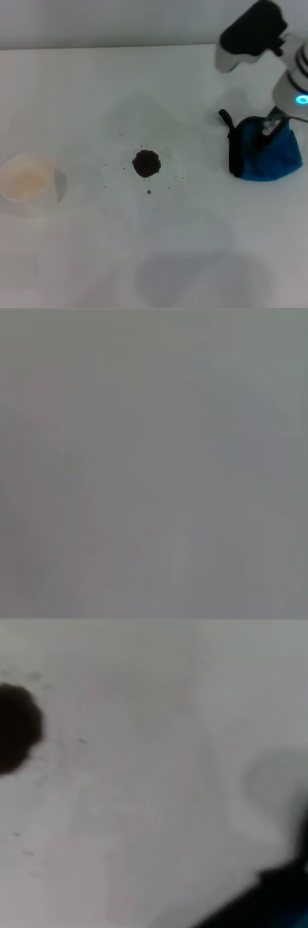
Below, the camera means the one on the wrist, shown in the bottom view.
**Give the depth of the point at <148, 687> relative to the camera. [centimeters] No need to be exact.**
Along the camera's viewing axis, the point at <148, 687> is 24cm out.

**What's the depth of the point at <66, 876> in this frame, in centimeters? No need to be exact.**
Looking through the camera, the point at <66, 876> is about 22cm away.

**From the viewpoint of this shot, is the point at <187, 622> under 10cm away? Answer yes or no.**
No.

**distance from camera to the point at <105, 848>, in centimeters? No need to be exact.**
Along the camera's viewing axis, the point at <105, 848> is 22cm out.

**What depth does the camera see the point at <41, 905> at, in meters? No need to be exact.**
Looking through the camera, the point at <41, 905> is about 0.22m away.

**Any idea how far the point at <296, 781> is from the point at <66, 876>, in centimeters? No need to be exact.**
A string stretched from the point at <296, 781> to the point at <66, 876> would measure 13cm.

